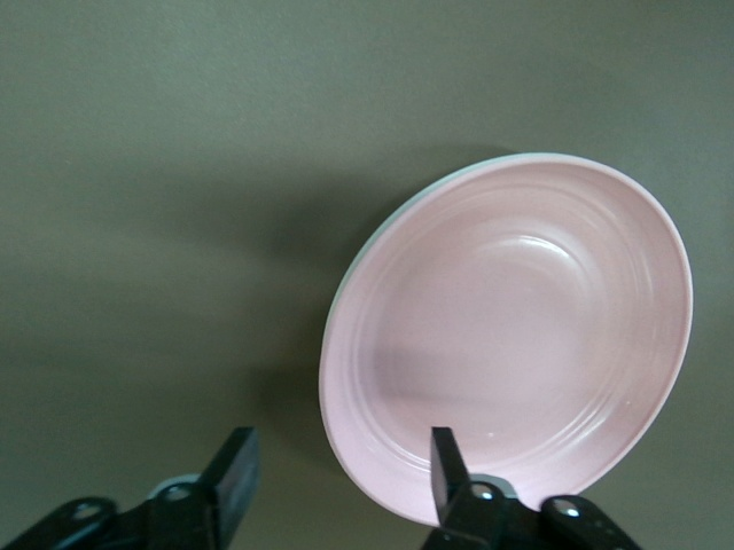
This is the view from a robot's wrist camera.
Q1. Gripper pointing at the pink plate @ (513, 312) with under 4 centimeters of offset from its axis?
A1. no

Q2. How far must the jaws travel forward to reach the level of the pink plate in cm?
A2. 7.0 centimeters

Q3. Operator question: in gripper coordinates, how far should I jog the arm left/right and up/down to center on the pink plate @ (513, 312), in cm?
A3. right 8.4 centimeters, up 4.0 centimeters

